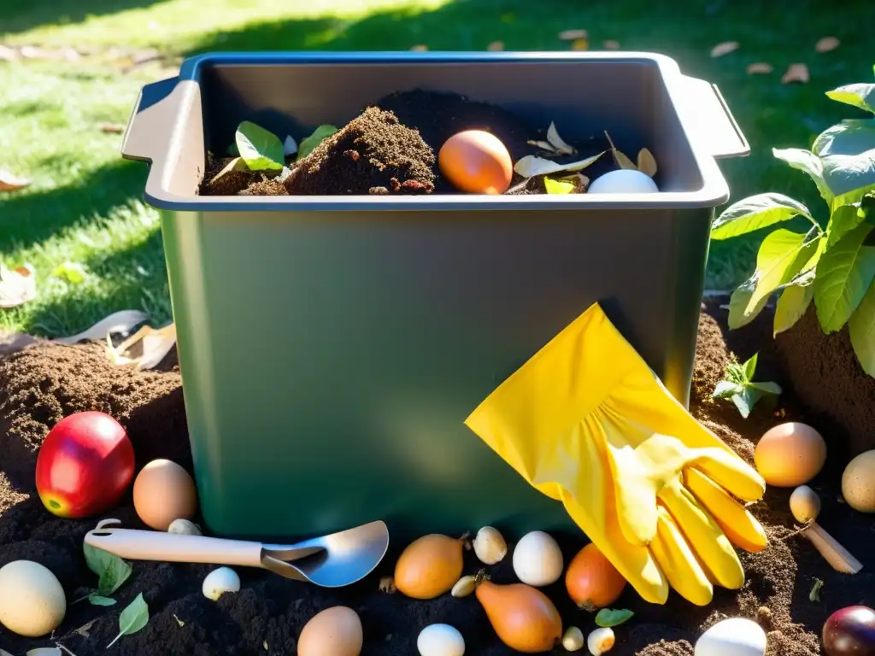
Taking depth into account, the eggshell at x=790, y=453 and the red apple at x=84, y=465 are 1.9 ft apart.
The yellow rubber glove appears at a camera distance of 3.8 ft.
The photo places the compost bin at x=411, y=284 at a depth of 3.8 ft.
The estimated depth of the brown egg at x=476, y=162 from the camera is 4.1 ft.
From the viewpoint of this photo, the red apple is 4.2 ft away.
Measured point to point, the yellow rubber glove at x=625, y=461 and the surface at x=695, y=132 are 0.9 ft apart.
